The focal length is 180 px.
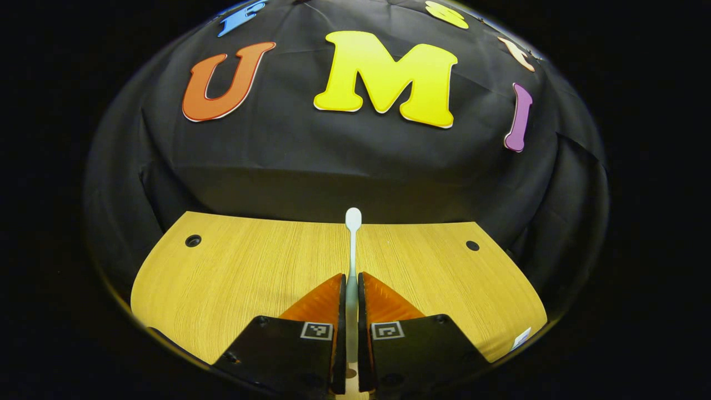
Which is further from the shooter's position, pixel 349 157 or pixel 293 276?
pixel 349 157

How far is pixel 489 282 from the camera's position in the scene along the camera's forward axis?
0.311 metres

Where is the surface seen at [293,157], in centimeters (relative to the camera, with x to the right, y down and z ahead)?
(-14.1, -12.4, 38.1)

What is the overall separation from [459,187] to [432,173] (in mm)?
115

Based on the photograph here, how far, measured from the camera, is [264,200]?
42.5cm

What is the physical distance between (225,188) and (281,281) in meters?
0.318

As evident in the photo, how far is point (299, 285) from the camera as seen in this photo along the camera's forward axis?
0.958 ft

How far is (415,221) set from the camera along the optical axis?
522mm

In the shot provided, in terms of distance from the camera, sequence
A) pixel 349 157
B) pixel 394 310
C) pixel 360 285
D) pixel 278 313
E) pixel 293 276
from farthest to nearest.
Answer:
pixel 349 157, pixel 293 276, pixel 278 313, pixel 360 285, pixel 394 310

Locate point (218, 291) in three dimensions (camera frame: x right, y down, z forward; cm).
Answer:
(-25.7, 18.6, 22.2)

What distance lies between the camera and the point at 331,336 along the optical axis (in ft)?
0.202

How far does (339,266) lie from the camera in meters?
0.352

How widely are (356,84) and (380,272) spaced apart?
481 mm

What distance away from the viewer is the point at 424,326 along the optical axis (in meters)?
0.065

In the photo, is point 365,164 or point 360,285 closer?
point 360,285

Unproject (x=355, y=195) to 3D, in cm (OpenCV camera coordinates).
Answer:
(0.4, -2.7, 45.0)

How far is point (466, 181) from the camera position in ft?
1.524

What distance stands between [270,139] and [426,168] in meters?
0.397

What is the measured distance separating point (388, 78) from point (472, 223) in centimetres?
61.9

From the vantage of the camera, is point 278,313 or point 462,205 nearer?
point 278,313

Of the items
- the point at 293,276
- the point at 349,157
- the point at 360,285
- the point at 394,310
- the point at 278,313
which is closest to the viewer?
the point at 394,310

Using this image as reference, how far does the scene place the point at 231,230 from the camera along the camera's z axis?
1.261 ft

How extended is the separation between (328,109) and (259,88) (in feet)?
0.634
